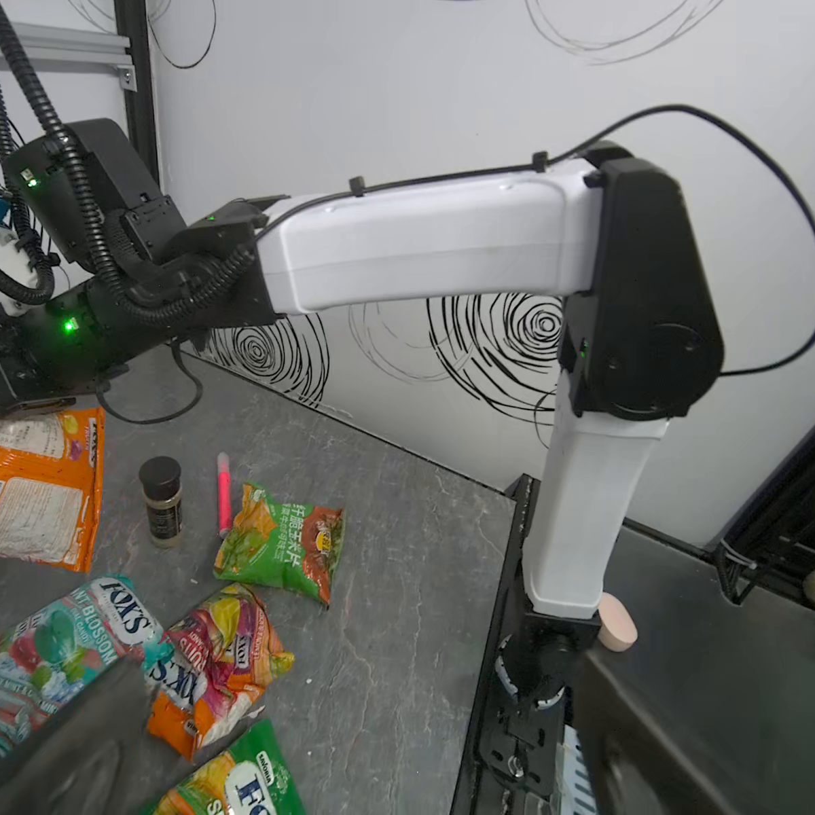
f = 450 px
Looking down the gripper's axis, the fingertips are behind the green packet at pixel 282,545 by 329mm.
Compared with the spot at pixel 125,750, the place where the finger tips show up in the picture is higher.
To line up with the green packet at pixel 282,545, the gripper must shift left.
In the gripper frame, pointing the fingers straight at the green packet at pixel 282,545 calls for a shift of 83mm to the left and 258mm down.
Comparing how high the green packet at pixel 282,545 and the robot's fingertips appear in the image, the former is higher.
